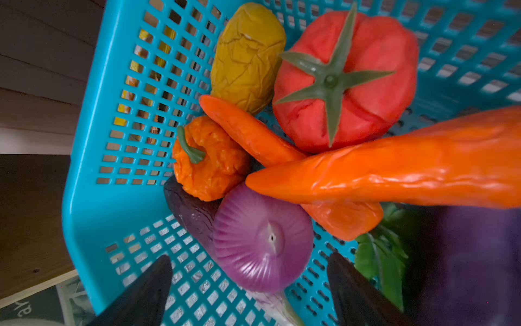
With image rows numbered from the top starting at zero, is the row number of the purple onion at pixel [262, 240] larger than that of the tomato at pixel [346, 81]? Answer: yes
To check whether a tray fits between them, you run a ruler from the purple onion at pixel [262, 240] toward the tomato at pixel [346, 81]. Which way in the picture does it point, right or left? Answer: right
Which side of the tomato at pixel [346, 81] would I tap, right or left as seen in the image, to move it closer to the purple onion at pixel [262, 240]? Answer: right
After mirroring the image left-to-right, which would appear higher, the purple onion at pixel [262, 240] or the tomato at pixel [346, 81]? Answer: the tomato
